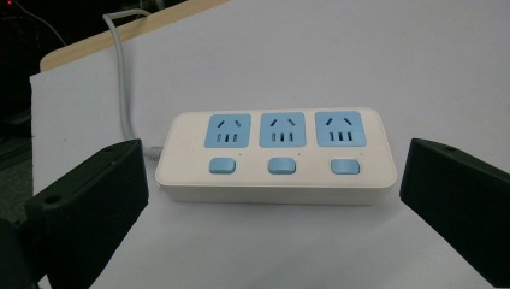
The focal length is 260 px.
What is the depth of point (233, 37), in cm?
33.4
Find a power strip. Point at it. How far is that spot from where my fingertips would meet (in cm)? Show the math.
Where the fingertips would meet: pixel (278, 149), depth ≈ 11.2 cm
Power strip: pixel (289, 155), depth ≈ 18.3 cm
Ahead = object depth − fingertip depth = 18.3 − 11.2 = 7.1 cm
Right of the fingertips ≈ 1.4 cm
Down from the fingertips ≈ 0.6 cm
Distance = √(ahead² + right² + down²) = √(7.1² + 1.4² + 0.6²) = 7.3 cm
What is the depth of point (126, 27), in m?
0.426
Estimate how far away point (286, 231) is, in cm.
18.1
